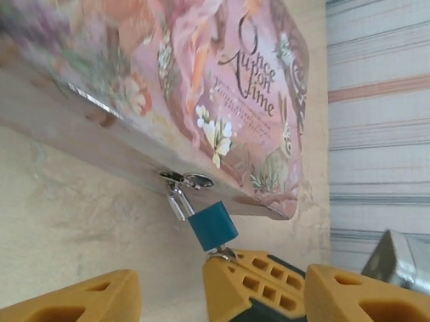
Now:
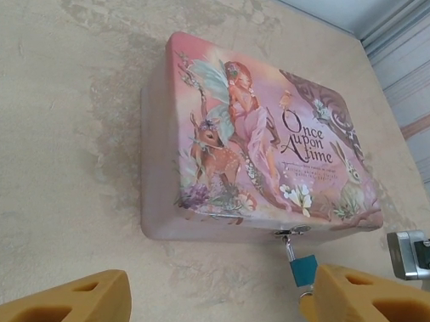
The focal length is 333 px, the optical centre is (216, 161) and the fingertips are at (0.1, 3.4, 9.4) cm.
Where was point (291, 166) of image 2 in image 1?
[224, 90]
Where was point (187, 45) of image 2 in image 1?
out of view
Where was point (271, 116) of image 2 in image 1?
[226, 8]
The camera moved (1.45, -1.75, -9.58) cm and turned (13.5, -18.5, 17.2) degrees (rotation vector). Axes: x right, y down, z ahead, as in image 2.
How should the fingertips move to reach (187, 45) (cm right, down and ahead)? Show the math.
In image 1: out of view, so can't triangulate
Depth by eye ≈ 30.5 cm
Right of the camera = (x − centre x) × depth ÷ focal length = (187 − 216) × 30.5 ÷ 333 = -2.7 cm
Down from the camera = (y − centre y) × depth ÷ focal length = (45 − 161) × 30.5 ÷ 333 = -10.6 cm
Offset = (right, down, depth) − fingertips = (-2.7, -10.6, 30.5) − (0.1, 3.4, 9.4) = (-2.8, -14.0, 21.1) cm
Between the fingers? no
